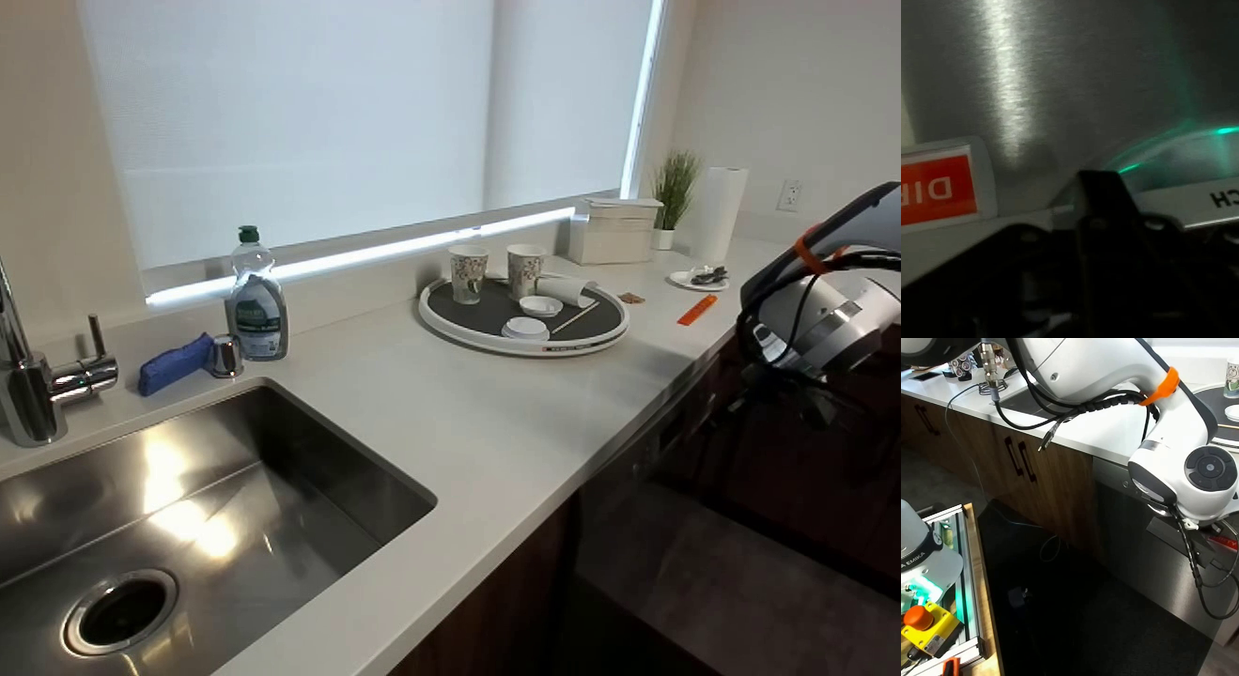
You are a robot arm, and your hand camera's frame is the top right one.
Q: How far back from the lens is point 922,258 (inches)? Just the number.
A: 7.3
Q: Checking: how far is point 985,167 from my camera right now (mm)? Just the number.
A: 226
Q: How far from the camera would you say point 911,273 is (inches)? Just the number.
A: 7.2
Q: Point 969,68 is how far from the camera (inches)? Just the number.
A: 11.2
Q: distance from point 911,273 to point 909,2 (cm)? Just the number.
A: 22.0
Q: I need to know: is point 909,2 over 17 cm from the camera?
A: Yes.
